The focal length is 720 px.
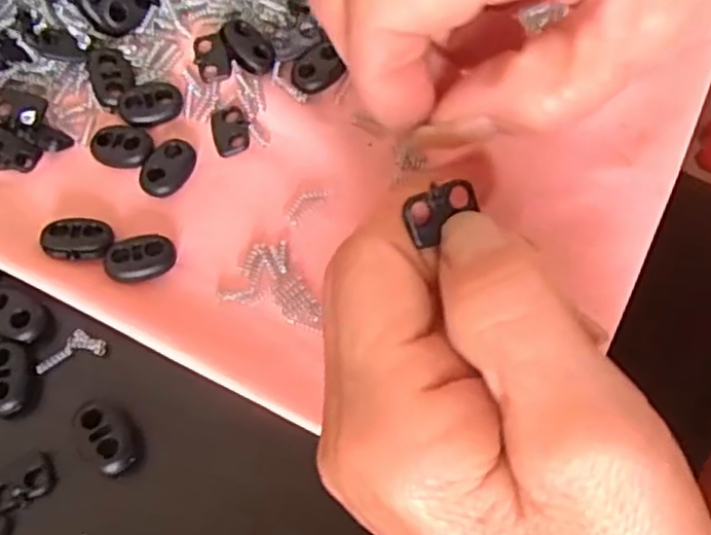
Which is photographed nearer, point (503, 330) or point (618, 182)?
point (503, 330)

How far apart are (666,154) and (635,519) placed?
142mm

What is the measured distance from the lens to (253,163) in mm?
243

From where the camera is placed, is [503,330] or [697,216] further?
[697,216]

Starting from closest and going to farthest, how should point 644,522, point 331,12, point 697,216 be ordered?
point 644,522
point 331,12
point 697,216

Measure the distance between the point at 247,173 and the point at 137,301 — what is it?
5.7 centimetres

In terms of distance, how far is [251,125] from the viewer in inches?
9.71

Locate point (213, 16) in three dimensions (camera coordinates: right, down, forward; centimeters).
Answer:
(-5.1, -9.0, 25.8)

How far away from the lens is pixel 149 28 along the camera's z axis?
259 millimetres

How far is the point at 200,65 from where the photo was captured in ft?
0.826

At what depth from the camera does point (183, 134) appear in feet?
0.818

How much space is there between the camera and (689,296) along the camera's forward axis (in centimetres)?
39.3

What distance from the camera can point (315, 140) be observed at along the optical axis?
0.243 metres

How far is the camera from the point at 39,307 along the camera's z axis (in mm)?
220

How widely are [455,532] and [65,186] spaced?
17.8 centimetres

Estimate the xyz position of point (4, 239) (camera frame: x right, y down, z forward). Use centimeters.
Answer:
(-11.1, -0.9, 22.8)

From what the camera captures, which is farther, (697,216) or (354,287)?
(697,216)

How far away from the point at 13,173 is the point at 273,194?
0.290 ft

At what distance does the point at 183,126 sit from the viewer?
0.820ft

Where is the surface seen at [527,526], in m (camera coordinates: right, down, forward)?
(0.030, 0.045, 0.124)

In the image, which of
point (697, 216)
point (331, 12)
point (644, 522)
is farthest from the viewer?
point (697, 216)

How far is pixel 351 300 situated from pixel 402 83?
0.057 metres

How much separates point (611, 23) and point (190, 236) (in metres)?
0.141
